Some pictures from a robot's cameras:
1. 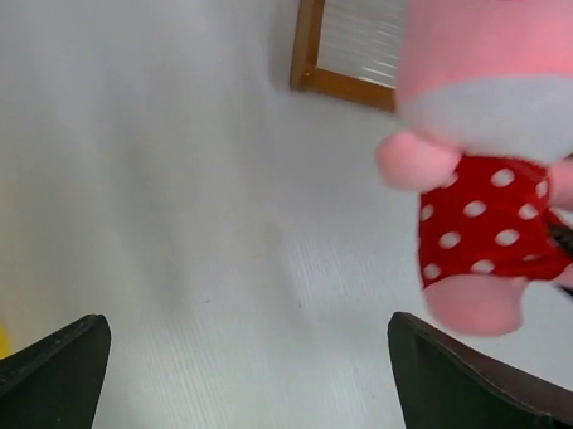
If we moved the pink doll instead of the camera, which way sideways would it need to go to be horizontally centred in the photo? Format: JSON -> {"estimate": "left"}
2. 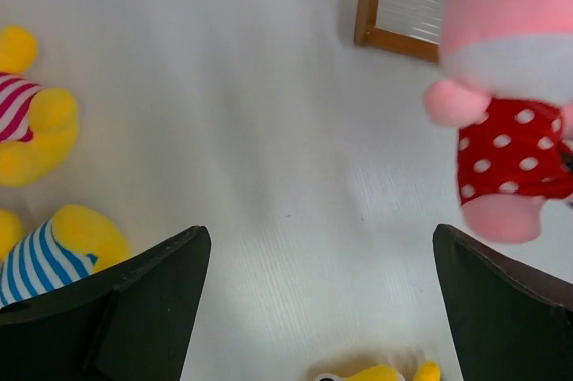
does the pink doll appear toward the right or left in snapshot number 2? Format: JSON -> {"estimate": "right"}
